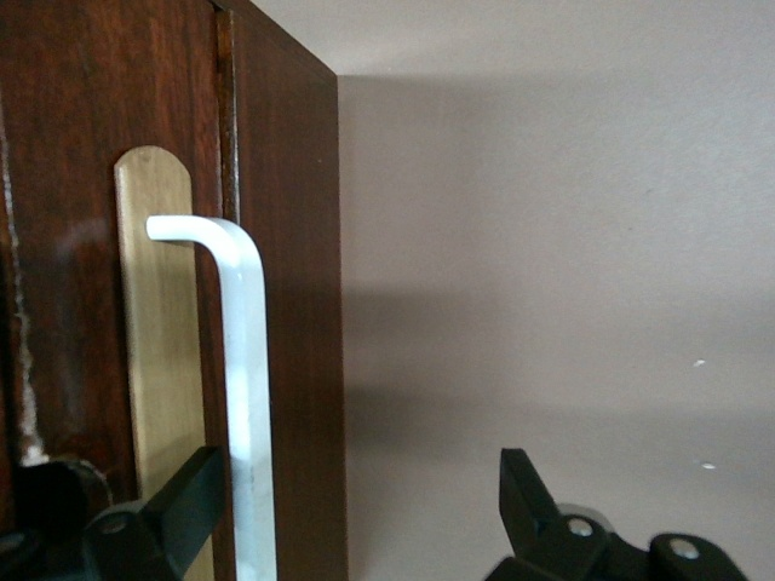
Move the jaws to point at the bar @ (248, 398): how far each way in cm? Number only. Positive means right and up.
-3.1, +3.5

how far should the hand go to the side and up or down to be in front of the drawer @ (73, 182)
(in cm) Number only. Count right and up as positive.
-7.0, +9.5

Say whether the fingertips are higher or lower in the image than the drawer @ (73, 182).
lower

